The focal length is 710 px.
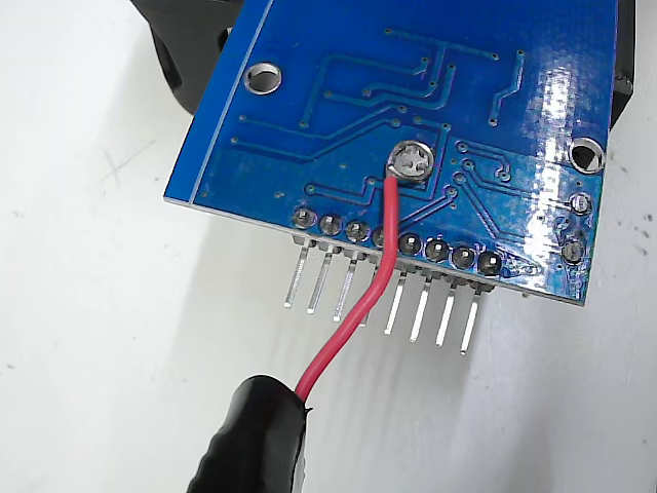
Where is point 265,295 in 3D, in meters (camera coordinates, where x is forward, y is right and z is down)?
(0.214, -0.025, 0.014)

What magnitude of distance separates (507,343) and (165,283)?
0.350 feet

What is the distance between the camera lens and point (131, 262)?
0.221 metres

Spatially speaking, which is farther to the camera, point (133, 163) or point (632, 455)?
point (133, 163)

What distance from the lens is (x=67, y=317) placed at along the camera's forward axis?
0.710ft

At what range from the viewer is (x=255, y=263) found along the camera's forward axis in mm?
217

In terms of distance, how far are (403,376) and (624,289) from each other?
74 millimetres

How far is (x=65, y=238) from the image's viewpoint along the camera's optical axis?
0.225 meters

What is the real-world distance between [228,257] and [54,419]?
80 mm

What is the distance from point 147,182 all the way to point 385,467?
121 mm

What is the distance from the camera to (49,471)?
201mm

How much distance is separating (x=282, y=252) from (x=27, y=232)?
95 millimetres

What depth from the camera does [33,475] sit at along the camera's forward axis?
201 mm

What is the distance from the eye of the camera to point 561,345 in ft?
0.660

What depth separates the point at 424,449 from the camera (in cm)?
19.6

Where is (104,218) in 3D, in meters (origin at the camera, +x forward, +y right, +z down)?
(0.226, -0.082, -0.010)

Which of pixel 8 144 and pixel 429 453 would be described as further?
pixel 8 144

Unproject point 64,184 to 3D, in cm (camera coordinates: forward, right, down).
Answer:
(23.2, -10.1, -2.3)

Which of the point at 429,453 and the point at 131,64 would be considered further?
the point at 131,64

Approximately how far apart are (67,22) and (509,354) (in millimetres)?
213

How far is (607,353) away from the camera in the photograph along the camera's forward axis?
0.199 m
